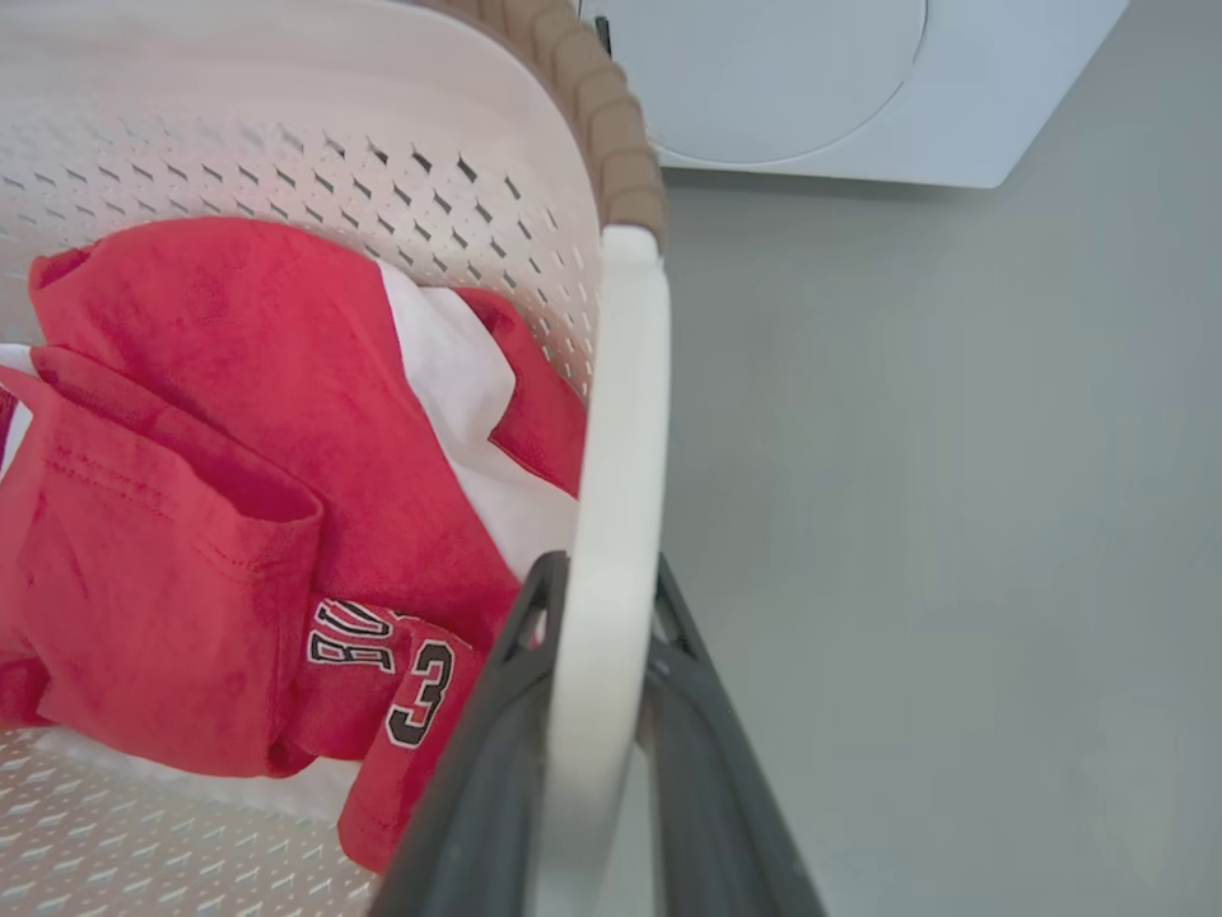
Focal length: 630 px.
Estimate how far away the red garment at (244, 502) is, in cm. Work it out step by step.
True span ≈ 15.8 cm
Endpoints: (154, 759), (335, 245)
Span in the image = √((335 - 154)² + (759 - 245)²) = 545 px
Depth = focal length × true span / span in the image = 630 × 15.8 / 545 = 18.3 cm
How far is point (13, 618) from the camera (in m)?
0.180
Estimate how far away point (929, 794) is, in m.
0.217
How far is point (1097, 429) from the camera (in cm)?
22.9
